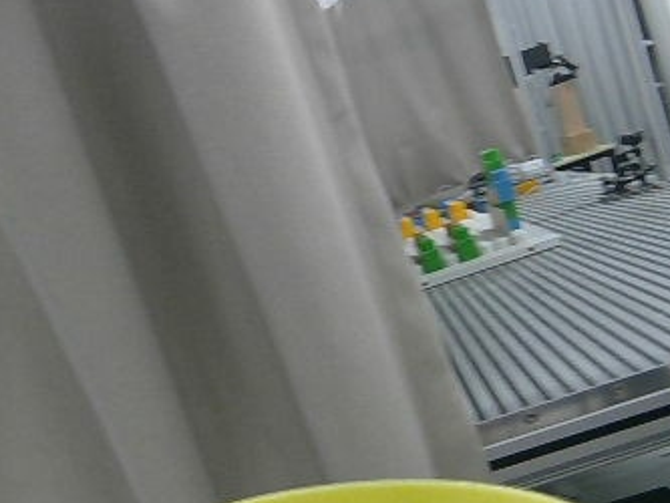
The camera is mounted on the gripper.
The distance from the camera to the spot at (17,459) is 83.9 centimeters.
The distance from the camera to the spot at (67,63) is 77.8 centimeters.
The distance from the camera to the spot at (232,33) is 72.9 centimeters.
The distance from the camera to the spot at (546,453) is 80.5 centimeters.
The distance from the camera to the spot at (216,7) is 73.1 centimeters.
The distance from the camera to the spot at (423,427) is 74.2 centimeters.
